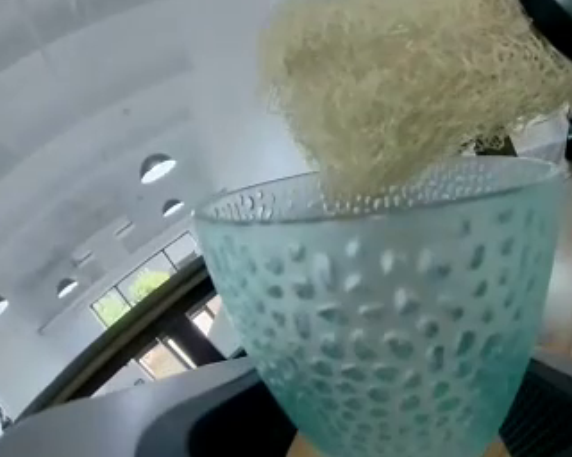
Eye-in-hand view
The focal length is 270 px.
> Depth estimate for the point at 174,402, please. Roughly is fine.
Relative to the camera, the point at 174,402 sits at a depth of 87 mm.
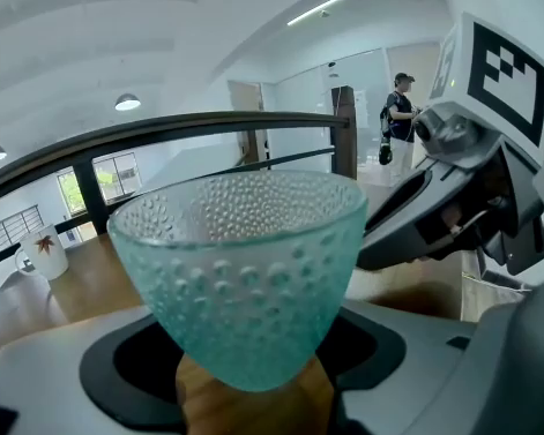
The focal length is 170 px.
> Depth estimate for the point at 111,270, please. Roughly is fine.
Relative to the camera, the point at 111,270 sits at a depth of 200 mm.
